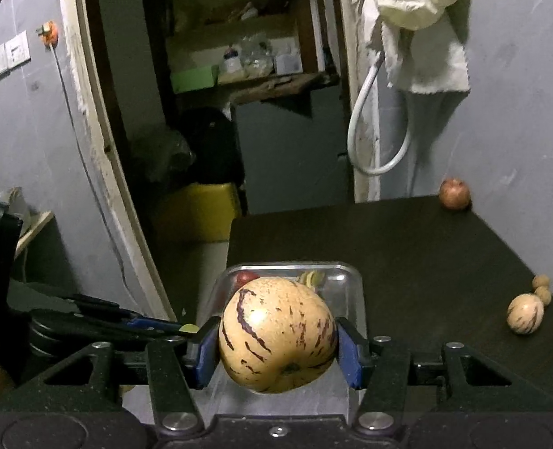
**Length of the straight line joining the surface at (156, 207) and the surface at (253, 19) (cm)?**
128.5

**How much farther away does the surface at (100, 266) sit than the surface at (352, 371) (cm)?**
89.0

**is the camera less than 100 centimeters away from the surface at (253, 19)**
no

